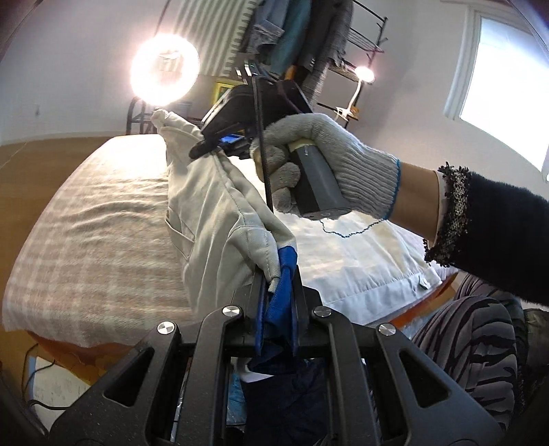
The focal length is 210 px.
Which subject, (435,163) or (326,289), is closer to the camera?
(326,289)

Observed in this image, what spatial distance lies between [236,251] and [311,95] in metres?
1.14

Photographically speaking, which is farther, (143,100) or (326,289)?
(143,100)

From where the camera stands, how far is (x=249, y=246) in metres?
0.12

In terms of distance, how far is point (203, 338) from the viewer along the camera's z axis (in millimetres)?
61

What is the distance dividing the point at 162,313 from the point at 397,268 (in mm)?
366

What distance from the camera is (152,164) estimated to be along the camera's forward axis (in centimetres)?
40.6

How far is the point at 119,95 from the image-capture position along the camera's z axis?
1.06 metres

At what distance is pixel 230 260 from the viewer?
5.10 inches

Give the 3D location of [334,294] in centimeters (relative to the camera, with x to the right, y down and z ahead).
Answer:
(7.2, 9.6, 24.0)

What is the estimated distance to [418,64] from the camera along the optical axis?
1102 mm

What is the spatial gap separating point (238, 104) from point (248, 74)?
51mm

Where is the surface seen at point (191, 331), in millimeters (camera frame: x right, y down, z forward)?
(-33, 45, 69)

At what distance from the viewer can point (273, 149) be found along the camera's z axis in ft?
0.56

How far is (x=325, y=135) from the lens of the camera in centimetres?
15.5

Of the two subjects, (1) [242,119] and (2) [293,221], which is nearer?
(1) [242,119]

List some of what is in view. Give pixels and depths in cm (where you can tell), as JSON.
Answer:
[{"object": "cream jacket", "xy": [213, 212]}, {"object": "checked bed cover", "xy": [96, 219], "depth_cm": 24.0}]

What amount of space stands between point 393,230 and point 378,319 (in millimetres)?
224
